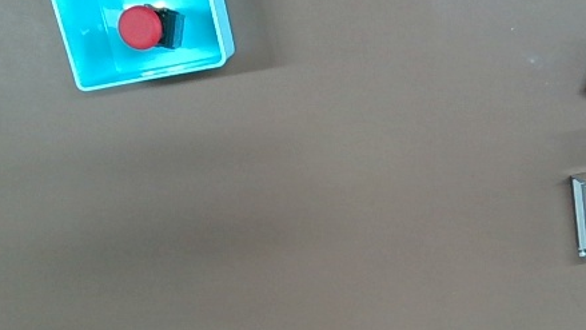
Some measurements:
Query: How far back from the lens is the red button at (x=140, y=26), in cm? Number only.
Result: 45.4
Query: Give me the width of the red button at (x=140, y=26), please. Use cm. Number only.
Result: 3.8
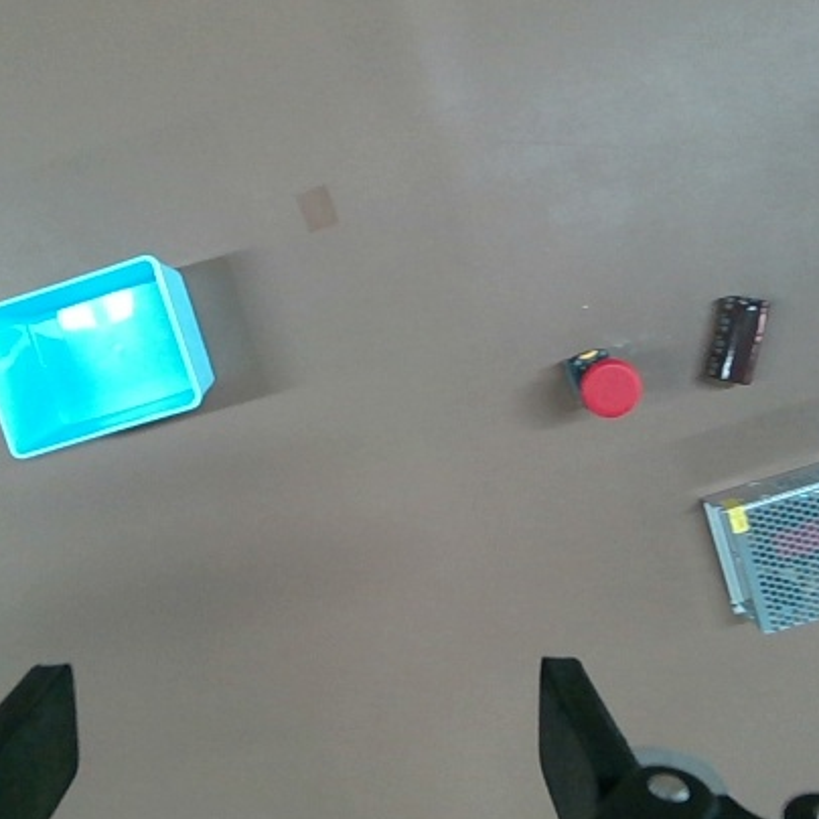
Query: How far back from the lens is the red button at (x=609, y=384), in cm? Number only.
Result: 52.5
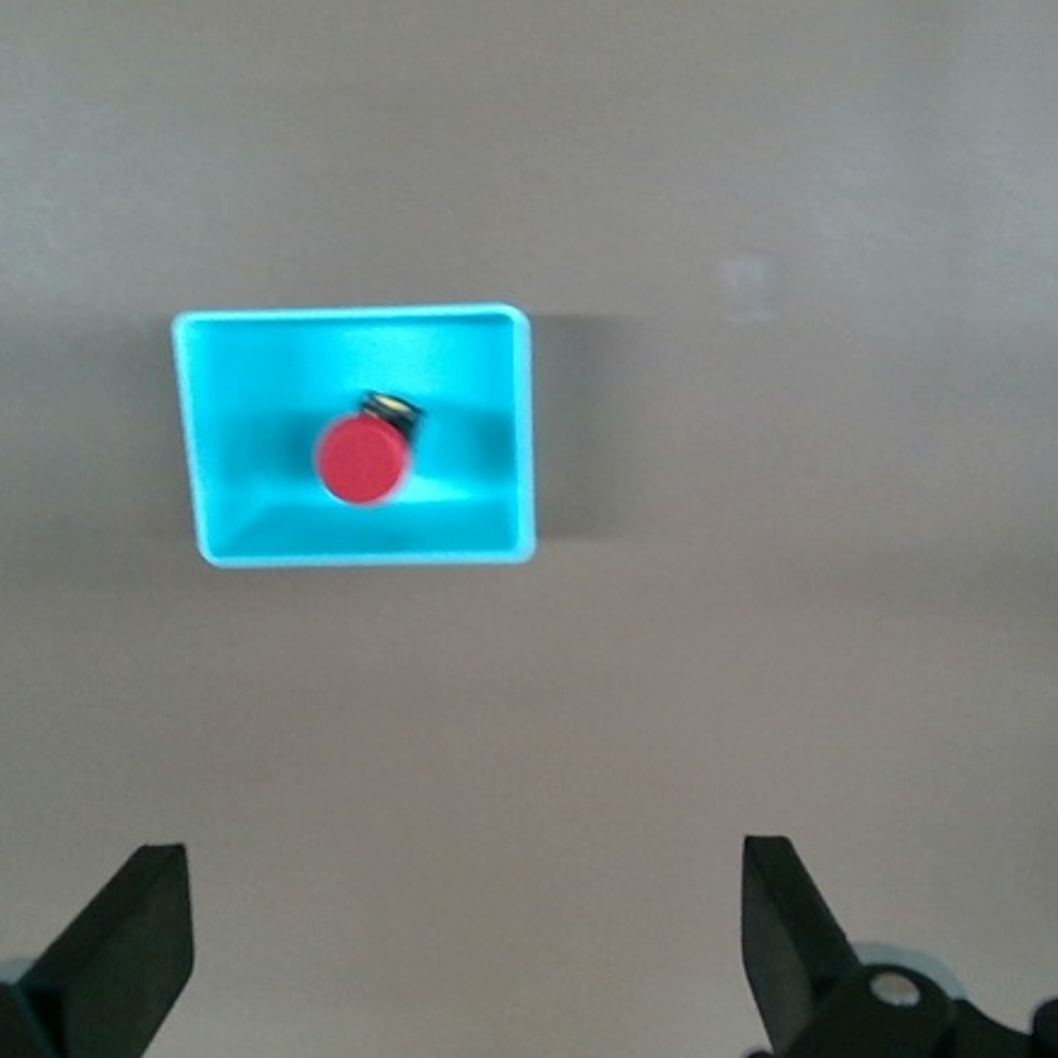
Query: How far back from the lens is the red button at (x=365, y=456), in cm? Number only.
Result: 38.5
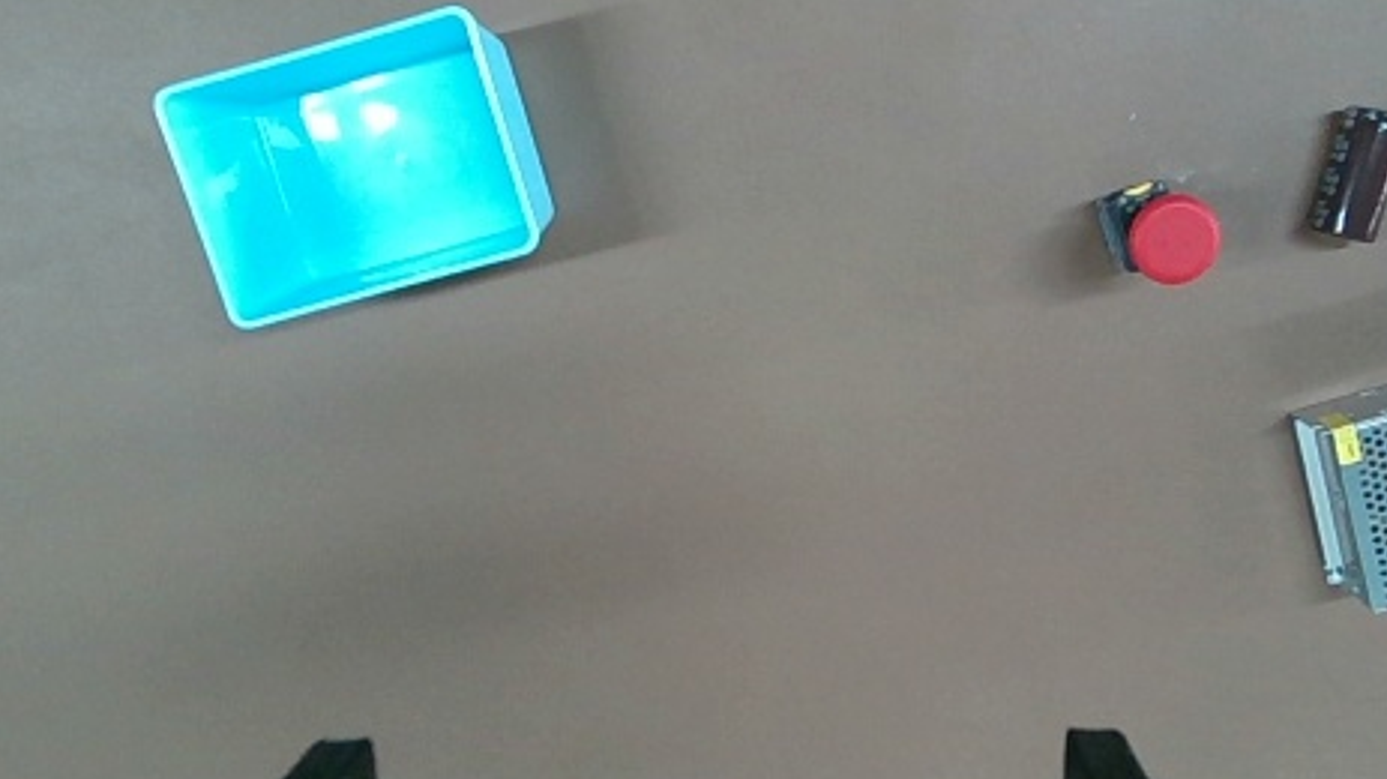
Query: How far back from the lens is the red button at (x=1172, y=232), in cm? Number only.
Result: 50.6
